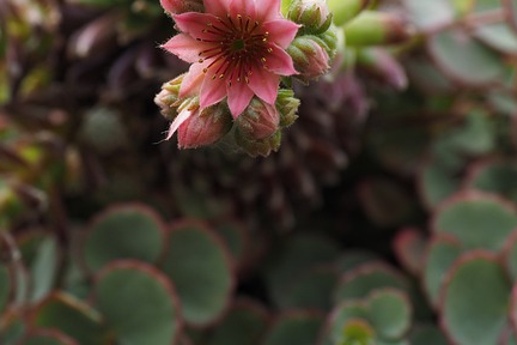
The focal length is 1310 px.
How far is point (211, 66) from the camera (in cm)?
23.8
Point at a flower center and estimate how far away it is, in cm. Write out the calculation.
Position in the image: (233, 48)
Edge pixels: (204, 70), (260, 29)
Apparent size = sqrt((260 - 204)**2 + (70 - 29)**2) = 69 px
Real size ~ 1.3 cm
Depth = focal length * real size / apparent size = 1310 * 1.3 / 69 = 24.7 cm
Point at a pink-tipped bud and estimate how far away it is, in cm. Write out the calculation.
Position in the image: (201, 125)
Edge pixels: (168, 135), (230, 116)
Apparent size = sqrt((230 - 168)**2 + (135 - 116)**2) = 65 px
Real size ~ 1.2 cm
Depth = focal length * real size / apparent size = 1310 * 1.2 / 65 = 24.2 cm
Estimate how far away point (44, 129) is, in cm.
35.2
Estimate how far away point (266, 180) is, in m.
0.347
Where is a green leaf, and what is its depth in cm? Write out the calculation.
Position in the image: (199, 271)
Edge pixels: (186, 222), (211, 321)
Apparent size = sqrt((211 - 186)**2 + (321 - 222)**2) = 102 px
Real size ~ 2.7 cm
Depth = focal length * real size / apparent size = 1310 * 2.7 / 102 = 34.7 cm
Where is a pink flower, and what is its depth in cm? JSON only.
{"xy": [233, 46], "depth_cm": 23.8}
